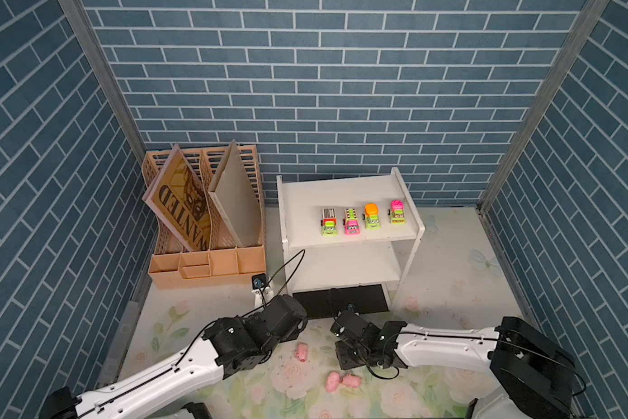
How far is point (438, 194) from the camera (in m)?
1.244
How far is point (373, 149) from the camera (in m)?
1.077
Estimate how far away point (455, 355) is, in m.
0.521
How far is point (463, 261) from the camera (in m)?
1.083
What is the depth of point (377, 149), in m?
1.078
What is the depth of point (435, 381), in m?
0.847
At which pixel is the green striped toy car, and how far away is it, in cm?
(352, 227), 68.4 cm
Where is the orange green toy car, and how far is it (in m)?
(370, 216), 0.697 m
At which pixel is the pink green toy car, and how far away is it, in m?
(396, 211), 0.704 m
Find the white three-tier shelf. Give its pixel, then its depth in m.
(350, 240), 0.690 m
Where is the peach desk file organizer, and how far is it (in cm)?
(207, 213), 104.4 cm
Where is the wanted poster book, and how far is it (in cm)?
(177, 193), 94.5 cm
